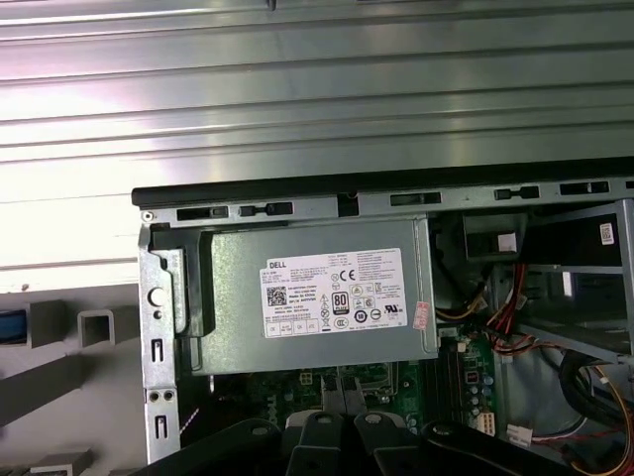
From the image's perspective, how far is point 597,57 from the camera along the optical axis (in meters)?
0.387

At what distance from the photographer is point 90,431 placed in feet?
1.170

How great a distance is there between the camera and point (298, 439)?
9.8 cm

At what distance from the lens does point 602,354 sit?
232 millimetres

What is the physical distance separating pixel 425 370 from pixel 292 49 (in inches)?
12.90

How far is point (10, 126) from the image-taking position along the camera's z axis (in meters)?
0.375

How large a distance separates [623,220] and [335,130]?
24.5 cm

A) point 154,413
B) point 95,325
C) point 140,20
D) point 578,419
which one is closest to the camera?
point 154,413

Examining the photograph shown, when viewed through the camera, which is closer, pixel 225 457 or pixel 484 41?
pixel 225 457

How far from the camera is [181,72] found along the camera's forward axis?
0.380m

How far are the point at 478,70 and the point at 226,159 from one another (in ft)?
0.863

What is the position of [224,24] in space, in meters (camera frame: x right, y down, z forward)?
(-0.091, -0.215, 0.382)

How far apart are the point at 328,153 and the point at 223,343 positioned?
227 millimetres

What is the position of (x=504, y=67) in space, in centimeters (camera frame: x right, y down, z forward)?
(18.6, -17.4, 38.4)

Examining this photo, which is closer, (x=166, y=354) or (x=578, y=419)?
(x=166, y=354)

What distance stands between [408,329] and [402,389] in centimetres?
16.1

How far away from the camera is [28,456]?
0.354 meters

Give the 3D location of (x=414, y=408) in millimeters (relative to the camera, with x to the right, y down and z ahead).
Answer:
(87, 147, 347)

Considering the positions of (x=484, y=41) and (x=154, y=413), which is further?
(x=484, y=41)

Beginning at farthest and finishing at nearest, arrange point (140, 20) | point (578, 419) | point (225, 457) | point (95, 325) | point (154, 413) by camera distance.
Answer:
point (140, 20)
point (578, 419)
point (95, 325)
point (154, 413)
point (225, 457)

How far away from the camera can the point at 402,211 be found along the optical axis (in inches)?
8.17

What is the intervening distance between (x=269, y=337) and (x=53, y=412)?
28.1 centimetres

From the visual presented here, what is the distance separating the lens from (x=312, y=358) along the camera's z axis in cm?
21.1
